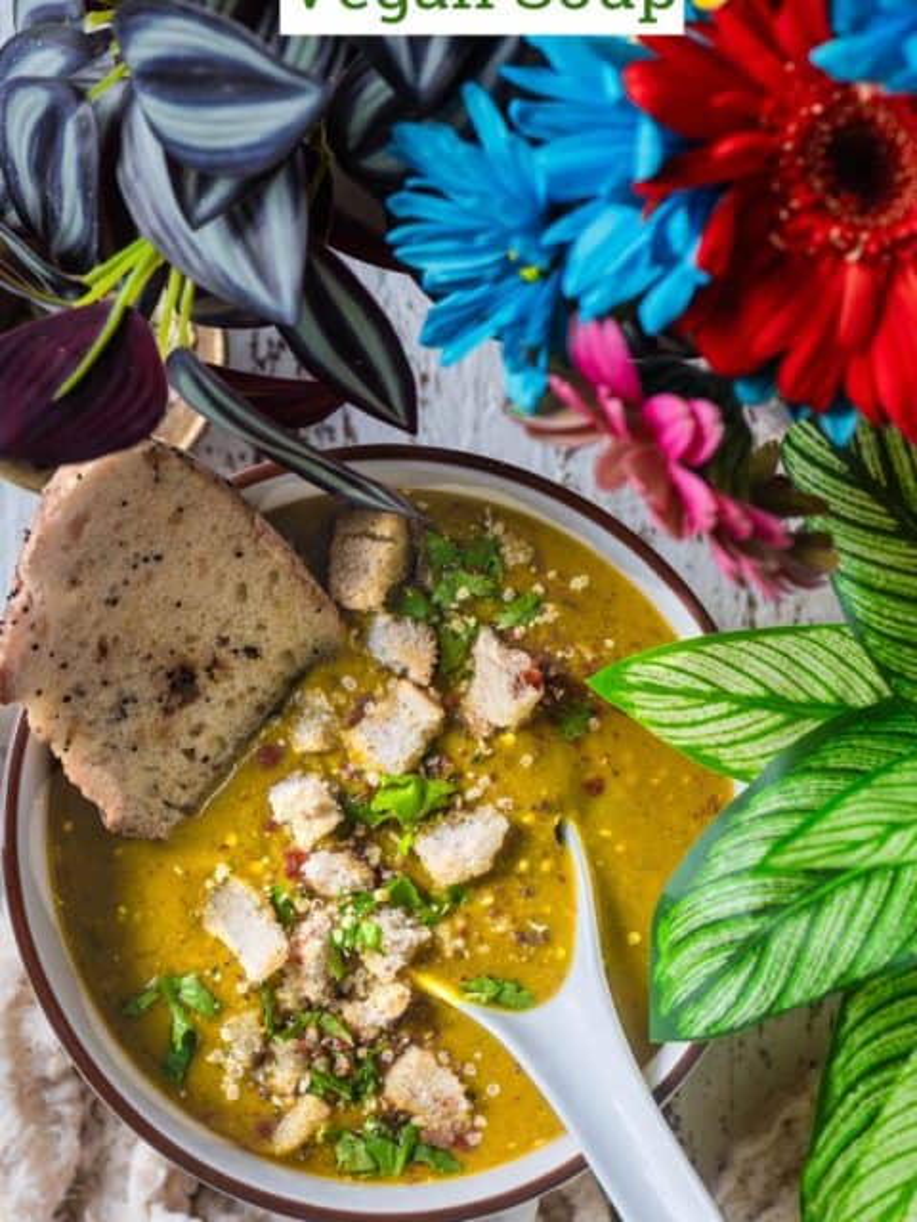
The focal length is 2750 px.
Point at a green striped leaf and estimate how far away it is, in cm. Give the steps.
Location: (742, 690)
Opposite edges: (593, 690), (879, 678)
Size in pixels = sqrt((879 - 593)**2 + (690 - 678)**2) = 286 px
True size ~ 6.1 cm
Depth = focal length * true size / size in pixels = 2750 * 6.1 / 286 = 58.7 cm
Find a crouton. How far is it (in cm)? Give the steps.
Location: (245, 928)
Opposite edges: (216, 884), (274, 970)
Size in pixels = sqrt((274 - 216)**2 + (970 - 884)**2) = 104 px
True size ~ 2.4 cm
Depth = focal length * true size / size in pixels = 2750 * 2.4 / 104 = 63.5 cm
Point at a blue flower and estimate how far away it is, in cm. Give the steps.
Location: (480, 241)
Opposite edges: (465, 88), (526, 409)
Size in pixels = sqrt((526 - 465)**2 + (409 - 88)**2) = 327 px
True size ~ 5.6 cm
Depth = focal length * true size / size in pixels = 2750 * 5.6 / 327 = 47.1 cm
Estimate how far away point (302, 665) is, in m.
0.64
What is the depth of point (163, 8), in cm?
47.5
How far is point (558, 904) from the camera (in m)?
0.65
